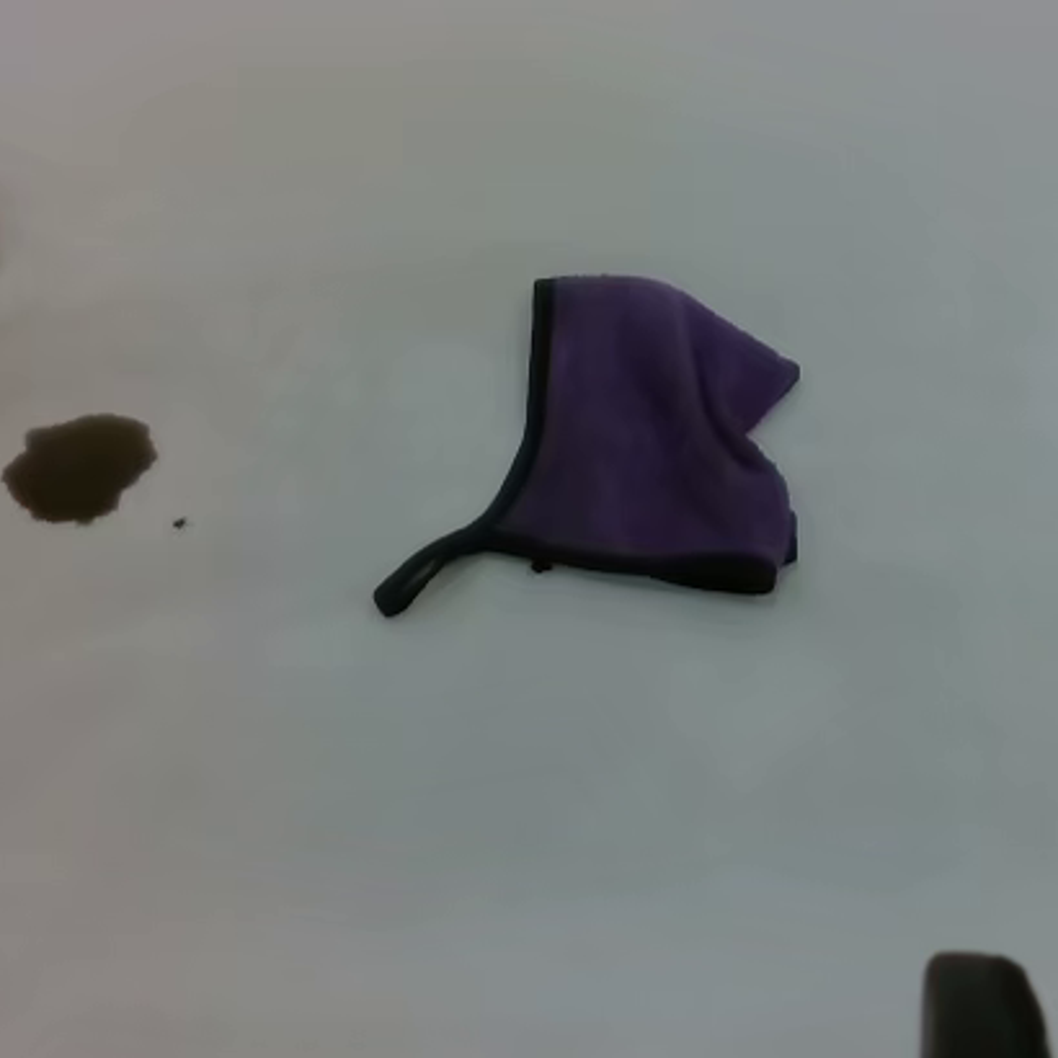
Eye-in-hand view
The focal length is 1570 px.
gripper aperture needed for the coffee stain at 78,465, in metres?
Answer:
Around 0.053m across.
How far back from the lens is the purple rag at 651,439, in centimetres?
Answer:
Its depth is about 58.3cm.
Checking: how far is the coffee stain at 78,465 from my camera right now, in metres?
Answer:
Approximately 0.585m.
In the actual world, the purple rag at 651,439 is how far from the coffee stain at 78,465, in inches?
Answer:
They're about 8.3in apart.
